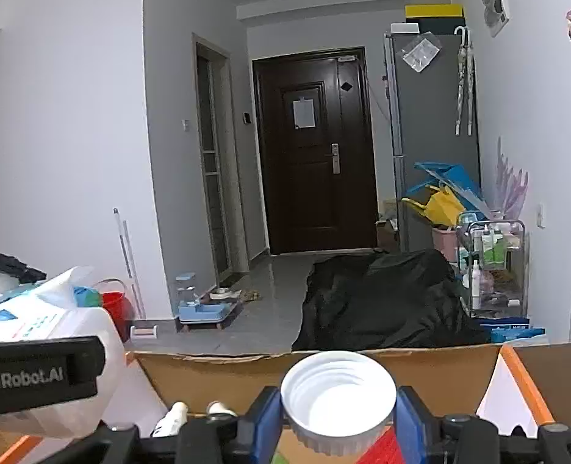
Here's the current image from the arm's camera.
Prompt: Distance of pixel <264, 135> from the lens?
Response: 4.72 m

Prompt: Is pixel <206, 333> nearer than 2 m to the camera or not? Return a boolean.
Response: false

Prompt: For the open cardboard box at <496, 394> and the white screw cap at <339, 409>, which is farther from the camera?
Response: the open cardboard box

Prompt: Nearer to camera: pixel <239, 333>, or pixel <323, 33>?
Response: pixel <239, 333>

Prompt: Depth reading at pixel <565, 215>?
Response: 1.30 m

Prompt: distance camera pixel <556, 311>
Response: 1.38 m

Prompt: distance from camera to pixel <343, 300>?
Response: 1.44 m

